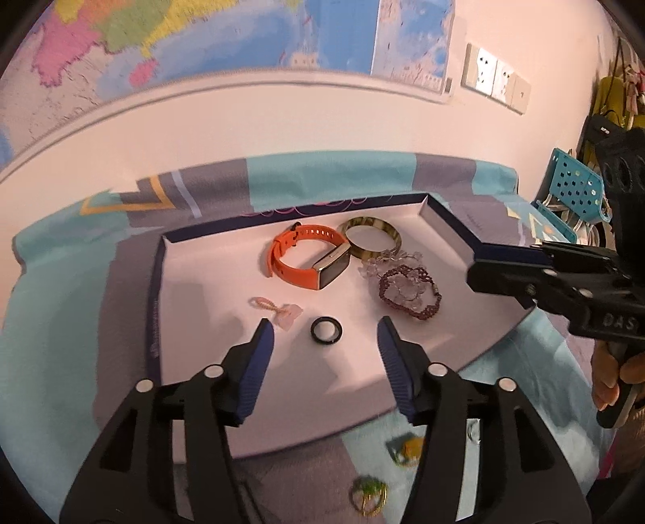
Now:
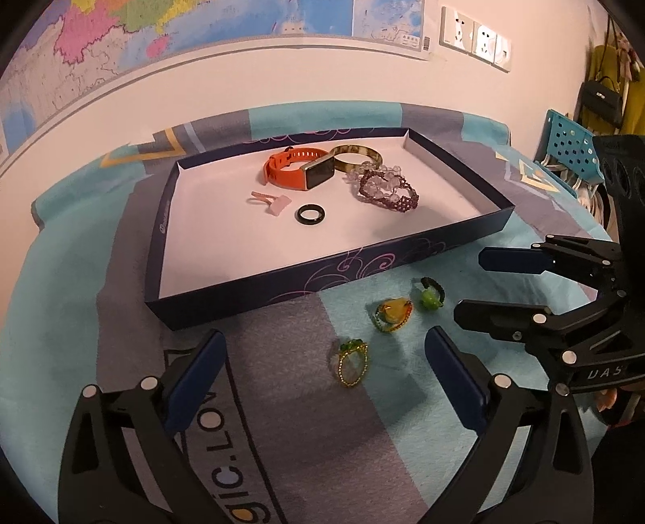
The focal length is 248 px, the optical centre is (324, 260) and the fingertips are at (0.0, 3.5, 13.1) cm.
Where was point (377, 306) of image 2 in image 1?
[398, 446]
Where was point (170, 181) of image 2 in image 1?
[157, 264]
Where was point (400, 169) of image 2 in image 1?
[421, 256]
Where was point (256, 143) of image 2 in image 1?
[257, 216]
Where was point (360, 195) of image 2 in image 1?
[380, 299]
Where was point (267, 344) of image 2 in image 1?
[291, 486]
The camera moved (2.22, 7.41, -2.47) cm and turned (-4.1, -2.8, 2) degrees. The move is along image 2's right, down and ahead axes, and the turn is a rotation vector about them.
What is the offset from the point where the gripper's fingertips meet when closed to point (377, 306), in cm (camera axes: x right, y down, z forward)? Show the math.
Same point in image 1: (398, 446)
Lens distortion: too large to triangulate
Depth by eye ≈ 14.8 cm
Right of the camera = (x - centre x) · depth / focal length = (377 - 324) · 14.8 / 248 = 3.2 cm
Down from the camera = (y - centre y) · depth / focal length = (306 - 260) · 14.8 / 248 = 2.7 cm
From the fingertips = (right, down, depth) - fingertips = (3.2, 2.7, 14.8) - (0.0, 3.5, 13.1) = (3.2, -0.8, 1.7) cm
Between the fingers? no
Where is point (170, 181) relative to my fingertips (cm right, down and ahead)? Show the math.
Same point in image 1: (157, 264)
Lens distortion: too large to triangulate
Depth by eye ≈ 19.4 cm
Right of the camera ≈ -14.7 cm
Down from the camera ≈ -7.5 cm
From the fingertips = (right, down, depth) - fingertips = (-14.7, -7.5, 19.4) - (0.0, 3.5, 13.1) = (-14.7, -11.0, 6.3) cm
Between the fingers? no
